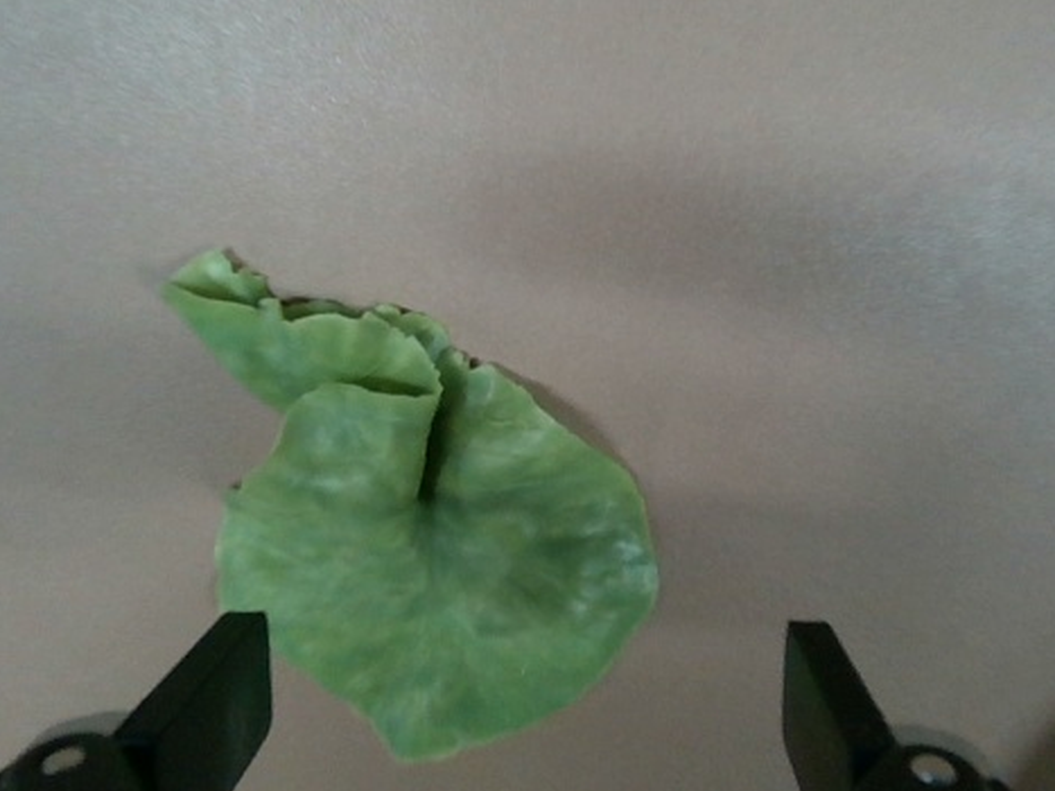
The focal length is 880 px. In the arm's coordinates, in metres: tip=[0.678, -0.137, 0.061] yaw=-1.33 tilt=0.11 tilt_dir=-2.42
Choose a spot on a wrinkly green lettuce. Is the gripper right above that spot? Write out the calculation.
Wrinkly green lettuce: at (443, 557)
Going straight down, the gripper lands at: (530, 534)
Offset right in the picture ≈ -0.022 m
Offset up in the picture ≈ -0.007 m
Picture right, in the arm's axes = (cos(yaw), sin(yaw)) = (cos(-1.33), sin(-1.33)) = (0.238, -0.971)
Picture up, in the arm's axes = (-sin(yaw), cos(yaw)) = (0.971, 0.238)
Move = offset right × picture right + offset up × picture up = -0.022 × (0.238, -0.971) + (-0.007) × (0.971, 0.238) = (-0.012, 0.020) m
Goal = tip + move = (0.678, -0.137) + (-0.012, 0.020) = (0.666, -0.117) m
Length of the move = √((-0.012)² + 0.020²) = 0.023 m
Lined up (within 0.02 m)? 0.023 ≥ 0.02, so no
